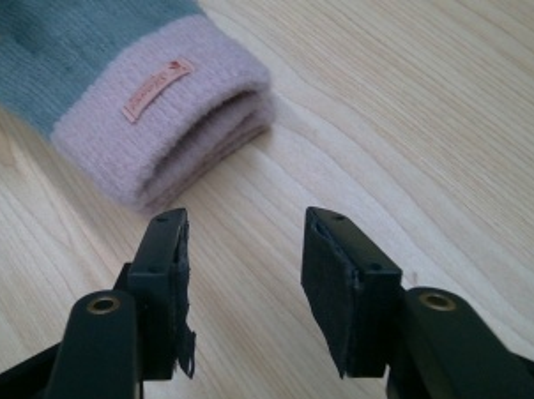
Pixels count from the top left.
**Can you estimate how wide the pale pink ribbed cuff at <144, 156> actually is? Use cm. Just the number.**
7.9

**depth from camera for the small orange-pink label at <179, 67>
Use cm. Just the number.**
14.7

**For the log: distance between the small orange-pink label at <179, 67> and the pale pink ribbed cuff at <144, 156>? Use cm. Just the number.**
3.7

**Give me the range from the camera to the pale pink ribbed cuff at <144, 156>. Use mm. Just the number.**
143

